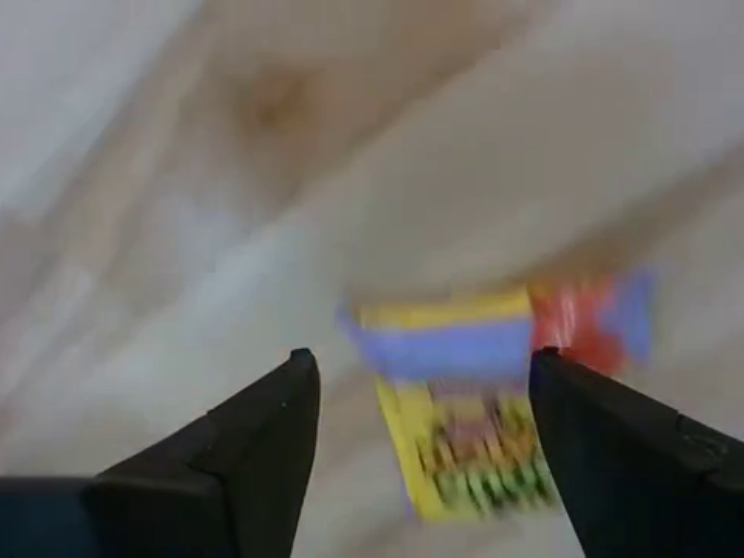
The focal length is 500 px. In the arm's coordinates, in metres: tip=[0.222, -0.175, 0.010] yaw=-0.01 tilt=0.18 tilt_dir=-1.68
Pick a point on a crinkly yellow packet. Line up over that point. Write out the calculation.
Crinkly yellow packet: pixel (462, 411)
Going straight down, the gripper lands at: (423, 325)
Error right in the image ≈ 0.011 m
Error up in the image ≈ -0.026 m
Image right, in the arm's axes = (cos(yaw), sin(yaw)) = (cos(-0.01), sin(-0.01)) = (1.000, -0.010)
Image up, in the arm's axes = (-sin(yaw), cos(yaw)) = (0.010, 1.000)
Move = error right × image right + error up × image up = 0.011 × (1.000, -0.010) + (-0.026) × (0.010, 1.000) = (0.011, -0.026) m
Goal = tip + move = (0.222, -0.175) + (0.011, -0.026) = (0.233, -0.201) m
Length of the move = √(0.011² + (-0.026)²) = 0.028 m
Lined up already (within 0.02 m)? 0.028 ≥ 0.02, so no
